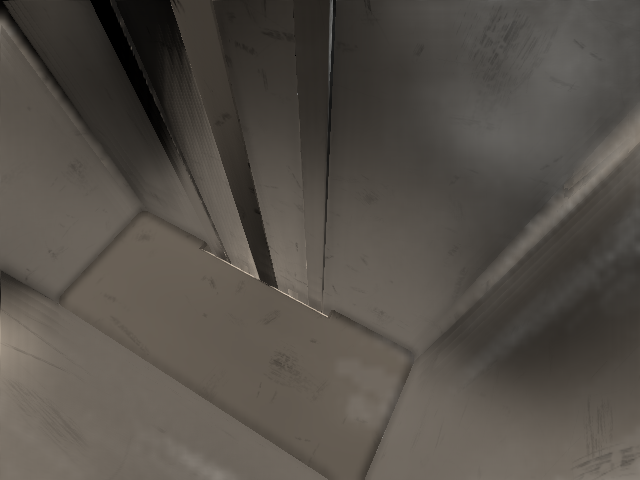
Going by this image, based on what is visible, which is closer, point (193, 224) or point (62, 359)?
point (62, 359)

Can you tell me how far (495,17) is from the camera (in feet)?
0.245

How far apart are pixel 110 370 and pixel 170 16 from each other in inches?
4.12

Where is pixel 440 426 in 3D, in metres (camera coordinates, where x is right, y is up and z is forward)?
(0.037, -0.057, 0.118)

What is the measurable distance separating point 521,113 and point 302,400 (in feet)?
0.668

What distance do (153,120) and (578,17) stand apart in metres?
0.162

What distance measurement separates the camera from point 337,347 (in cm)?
25.2

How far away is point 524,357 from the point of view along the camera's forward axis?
8.1 centimetres

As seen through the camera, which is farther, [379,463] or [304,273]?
[304,273]

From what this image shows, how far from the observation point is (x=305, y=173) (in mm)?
146

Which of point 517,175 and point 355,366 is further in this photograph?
point 355,366

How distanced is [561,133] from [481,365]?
0.208 feet

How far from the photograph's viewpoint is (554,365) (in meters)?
0.067

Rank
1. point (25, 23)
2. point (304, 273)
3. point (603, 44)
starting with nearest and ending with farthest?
point (603, 44)
point (25, 23)
point (304, 273)

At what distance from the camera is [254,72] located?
4.73 inches

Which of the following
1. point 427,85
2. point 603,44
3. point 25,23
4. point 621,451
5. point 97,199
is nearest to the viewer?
point 621,451

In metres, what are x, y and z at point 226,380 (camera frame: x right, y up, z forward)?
(-0.059, -0.088, 0.241)

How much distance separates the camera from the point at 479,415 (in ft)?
0.297

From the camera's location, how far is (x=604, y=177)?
3.33 inches

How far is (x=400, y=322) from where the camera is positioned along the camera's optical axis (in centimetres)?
22.1

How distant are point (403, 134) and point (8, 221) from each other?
0.222m

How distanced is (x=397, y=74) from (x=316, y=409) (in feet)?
0.659

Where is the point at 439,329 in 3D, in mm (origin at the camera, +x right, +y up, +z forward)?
(62, -46, 197)
